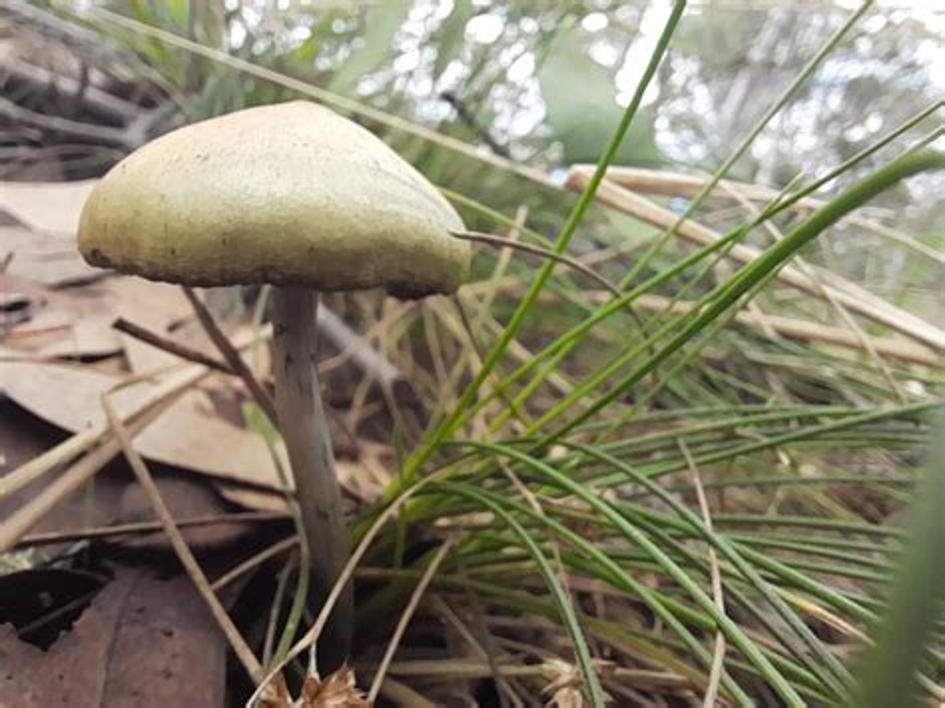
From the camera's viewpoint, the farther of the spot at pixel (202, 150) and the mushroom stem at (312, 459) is the mushroom stem at (312, 459).
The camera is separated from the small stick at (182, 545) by 14.9 centimeters.
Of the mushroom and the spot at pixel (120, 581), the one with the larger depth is the spot at pixel (120, 581).
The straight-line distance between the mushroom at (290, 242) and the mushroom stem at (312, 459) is 3.6 centimeters.
